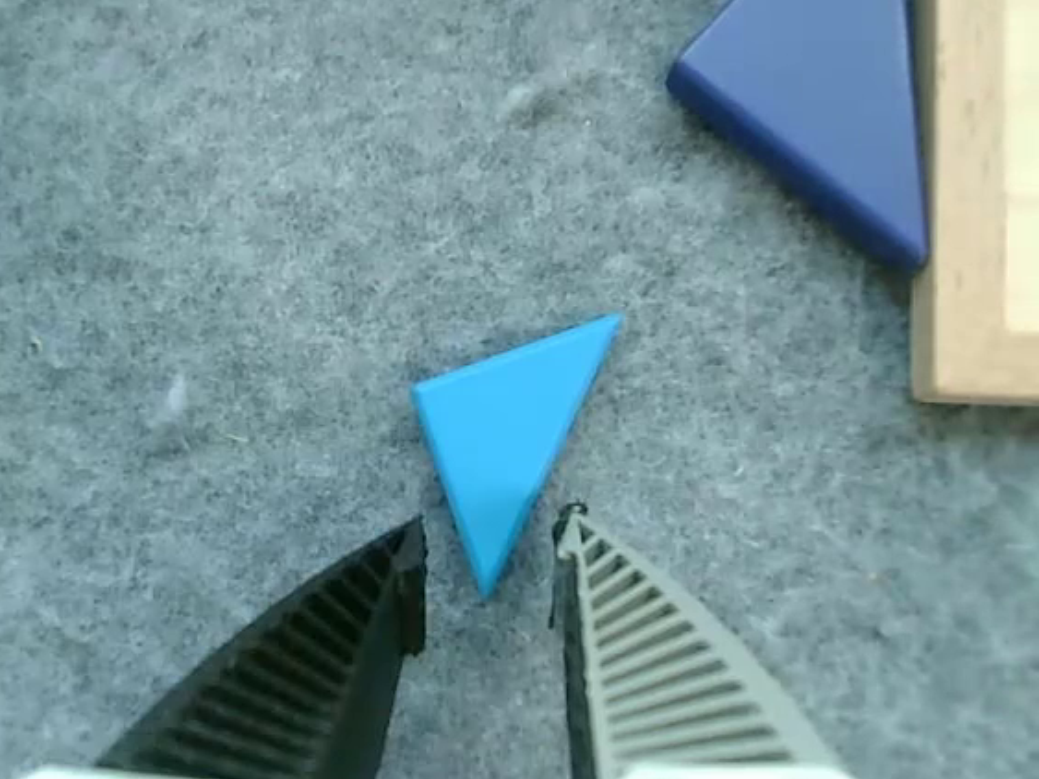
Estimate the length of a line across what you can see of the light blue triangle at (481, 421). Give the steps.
Physical span: about 2.4 cm
Edge pixels: (414, 389), (555, 456)
Span in pixels = sqrt((555 - 414)^2 + (456 - 389)^2) = 156 px
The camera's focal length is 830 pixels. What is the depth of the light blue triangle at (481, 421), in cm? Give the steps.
Distance = focal length * physical span / span in pixels = 830 * 2.4 / 156 = 12.8 cm
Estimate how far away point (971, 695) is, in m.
0.122
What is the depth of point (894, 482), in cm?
12.6
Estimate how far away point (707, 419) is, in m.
0.131
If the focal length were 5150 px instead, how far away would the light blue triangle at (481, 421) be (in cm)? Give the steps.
Distance = focal length * physical span / span in pixels = 5150 * 2.4 / 156 = 79.2 cm
